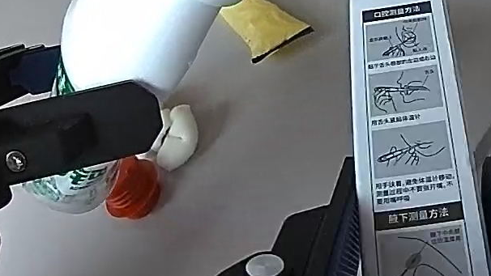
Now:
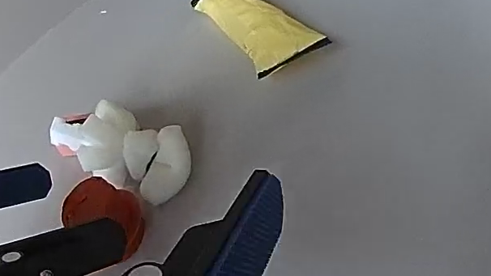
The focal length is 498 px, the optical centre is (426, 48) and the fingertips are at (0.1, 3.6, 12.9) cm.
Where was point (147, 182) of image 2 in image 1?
[163, 152]
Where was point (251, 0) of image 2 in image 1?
out of view
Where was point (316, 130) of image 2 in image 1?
[297, 105]
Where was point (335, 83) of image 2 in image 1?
[316, 67]
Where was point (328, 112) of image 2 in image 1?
[308, 89]
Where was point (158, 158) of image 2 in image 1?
[171, 131]
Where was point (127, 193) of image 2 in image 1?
[147, 161]
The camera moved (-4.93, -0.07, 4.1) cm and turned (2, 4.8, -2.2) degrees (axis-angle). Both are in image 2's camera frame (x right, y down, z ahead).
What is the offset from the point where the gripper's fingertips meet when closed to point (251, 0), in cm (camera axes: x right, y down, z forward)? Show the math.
Same point in image 1: out of view, so can't triangulate
Depth ≈ 31.8 cm
Right of the camera ≈ -11.7 cm
Down from the camera ≈ -3.3 cm
From the fingertips = (right, down, depth) - fingertips = (-11.7, -3.3, 31.8) - (0.1, 3.6, 12.9) = (-11.8, -6.9, 18.9) cm
Between the fingers? no
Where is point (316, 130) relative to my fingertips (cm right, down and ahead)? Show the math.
Same point in image 1: (297, 105)
Lens distortion: small
With the camera's turn undone = (297, 105) rotated by (-2, -4.8, 2.2) degrees = (248, 118)
Shift in x = 248 - 316 = -68 px
Pixels from centre = 248 - 426 = -178 px
Depth = (focal length * move right - pixels from centre * move ahead) / shift = (498 * (-4.93) - (-178) * 4.1) / (-68) = (-2455.14 - (-729.8)) / (-68) = -1725.34 / (-68) = 25.4 cm
Right of the camera ≈ -5.8 cm
Down from the camera ≈ 4.3 cm
From the fingertips = (right, down, depth) - fingertips = (-5.8, 4.3, 25.4) - (0.1, 3.6, 12.9) = (-5.9, 0.7, 12.5) cm
Between the fingers? no
